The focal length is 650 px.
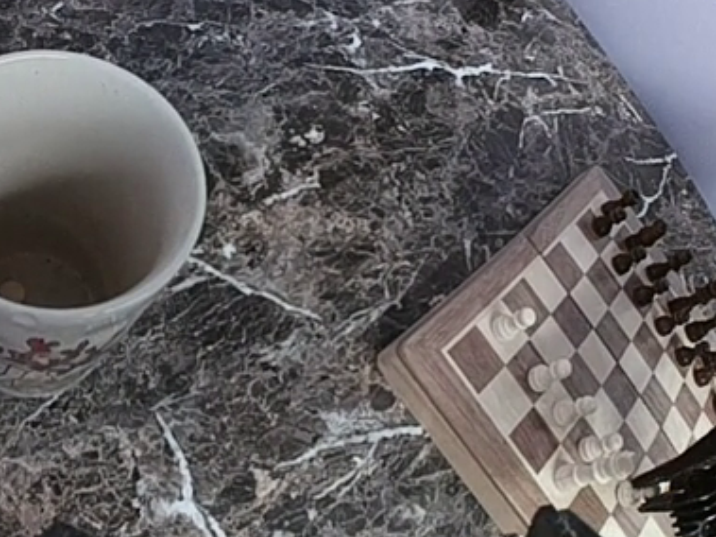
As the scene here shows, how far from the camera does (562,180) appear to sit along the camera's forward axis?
52.8 cm

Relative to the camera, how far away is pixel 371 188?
42.0 centimetres

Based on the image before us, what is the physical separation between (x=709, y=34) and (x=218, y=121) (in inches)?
23.81

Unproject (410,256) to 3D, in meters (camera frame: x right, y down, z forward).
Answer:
(0.033, -0.008, 0.411)

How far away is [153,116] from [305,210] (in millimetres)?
190

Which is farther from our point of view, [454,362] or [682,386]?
[682,386]

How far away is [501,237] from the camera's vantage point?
1.513ft

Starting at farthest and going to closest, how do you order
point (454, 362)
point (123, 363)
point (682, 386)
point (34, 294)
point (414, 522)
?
1. point (682, 386)
2. point (454, 362)
3. point (414, 522)
4. point (123, 363)
5. point (34, 294)

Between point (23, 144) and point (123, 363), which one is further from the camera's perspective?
point (123, 363)

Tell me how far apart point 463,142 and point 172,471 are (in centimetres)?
32.1

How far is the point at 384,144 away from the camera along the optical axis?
44.3 centimetres

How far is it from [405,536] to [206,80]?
29.5 cm

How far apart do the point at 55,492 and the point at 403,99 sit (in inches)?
14.02

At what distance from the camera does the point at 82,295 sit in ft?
0.929

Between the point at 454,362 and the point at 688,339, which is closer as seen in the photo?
the point at 454,362

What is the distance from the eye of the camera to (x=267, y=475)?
0.309 meters

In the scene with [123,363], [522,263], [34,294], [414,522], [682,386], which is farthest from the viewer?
[682,386]

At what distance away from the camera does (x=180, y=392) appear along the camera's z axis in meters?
0.305

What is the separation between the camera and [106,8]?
0.374 metres

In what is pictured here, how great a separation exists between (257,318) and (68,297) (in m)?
0.102

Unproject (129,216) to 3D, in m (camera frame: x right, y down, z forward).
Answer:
(-0.085, -0.019, 0.230)

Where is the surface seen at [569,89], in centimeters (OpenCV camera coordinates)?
(21.3, -17.3, 60.5)

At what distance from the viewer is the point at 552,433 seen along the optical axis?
0.375 metres
